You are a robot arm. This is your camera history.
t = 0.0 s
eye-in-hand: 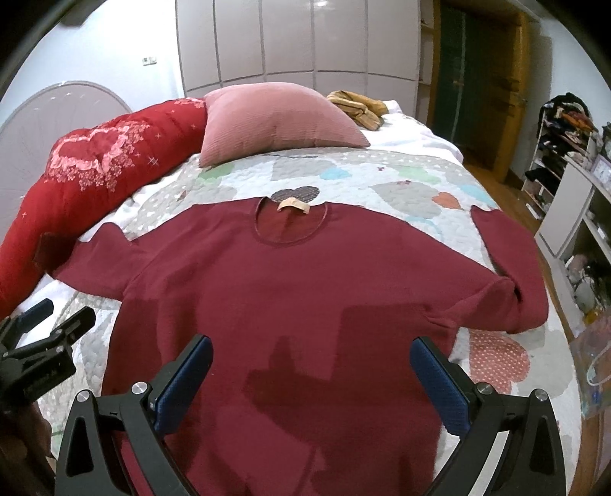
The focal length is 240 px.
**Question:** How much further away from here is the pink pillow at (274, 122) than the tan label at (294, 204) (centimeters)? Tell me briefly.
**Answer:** Depth difference is 12.0cm.

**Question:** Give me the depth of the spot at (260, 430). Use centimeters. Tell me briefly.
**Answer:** It's 14.7cm away.

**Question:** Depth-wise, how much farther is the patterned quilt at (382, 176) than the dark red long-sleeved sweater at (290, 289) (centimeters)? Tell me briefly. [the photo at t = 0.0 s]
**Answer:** Approximately 18.3cm.

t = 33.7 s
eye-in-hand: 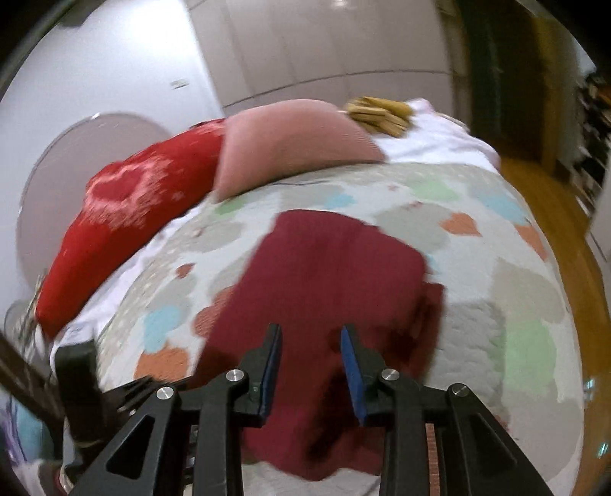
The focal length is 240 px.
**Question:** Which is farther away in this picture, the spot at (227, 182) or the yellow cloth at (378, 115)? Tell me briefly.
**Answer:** That's the yellow cloth at (378, 115).

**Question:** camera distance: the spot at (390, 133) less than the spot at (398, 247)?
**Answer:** No.

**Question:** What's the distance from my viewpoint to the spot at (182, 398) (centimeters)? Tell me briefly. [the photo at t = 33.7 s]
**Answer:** The spot at (182, 398) sits about 6.5cm away.

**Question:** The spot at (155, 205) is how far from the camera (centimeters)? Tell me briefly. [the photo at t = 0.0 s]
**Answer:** About 39.0cm.

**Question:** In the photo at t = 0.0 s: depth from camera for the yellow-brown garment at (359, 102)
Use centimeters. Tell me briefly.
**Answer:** Somewhere near 70.9cm.

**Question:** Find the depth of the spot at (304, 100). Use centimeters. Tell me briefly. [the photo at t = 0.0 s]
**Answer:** Looks like 46.8cm.

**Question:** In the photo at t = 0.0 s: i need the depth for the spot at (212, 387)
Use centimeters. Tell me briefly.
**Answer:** Depth: 17.0cm.

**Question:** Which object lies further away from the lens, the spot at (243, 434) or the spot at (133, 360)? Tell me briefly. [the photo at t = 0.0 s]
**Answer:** That's the spot at (133, 360).

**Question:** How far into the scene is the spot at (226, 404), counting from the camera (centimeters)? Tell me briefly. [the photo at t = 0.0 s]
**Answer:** Somewhere near 16.1cm.

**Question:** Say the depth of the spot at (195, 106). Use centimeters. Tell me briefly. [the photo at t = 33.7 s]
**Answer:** Roughly 159.8cm.

